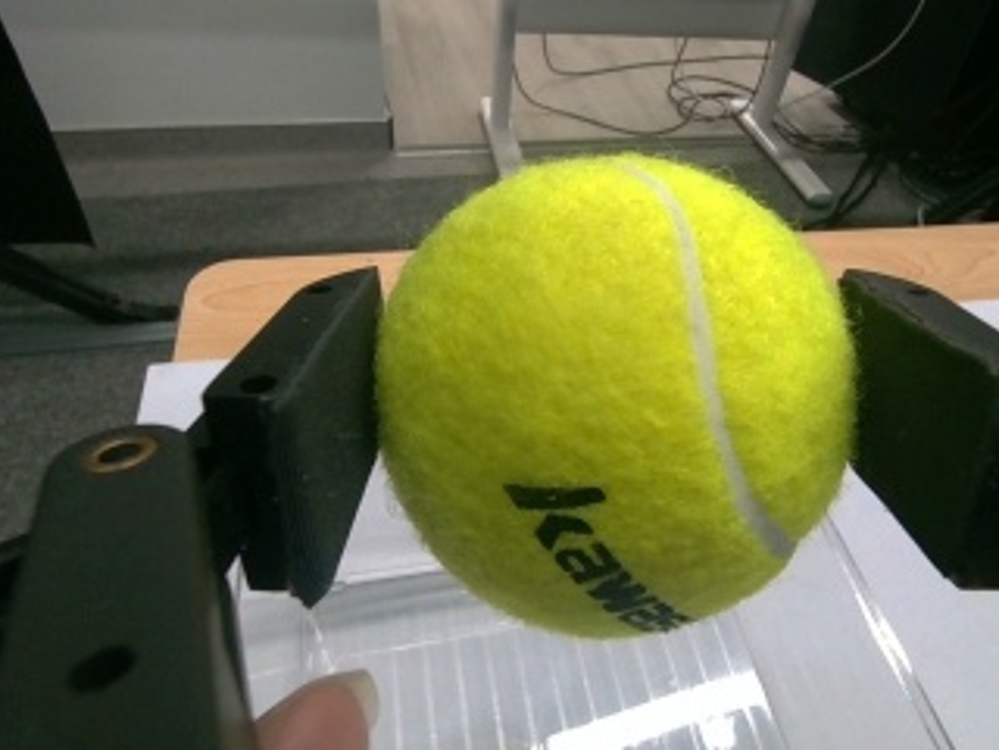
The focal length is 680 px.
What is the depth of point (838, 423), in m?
0.09
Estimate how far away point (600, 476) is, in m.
0.08
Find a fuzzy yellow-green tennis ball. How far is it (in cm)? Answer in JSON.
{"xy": [613, 389], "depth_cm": 7.8}
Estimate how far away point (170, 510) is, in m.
0.07
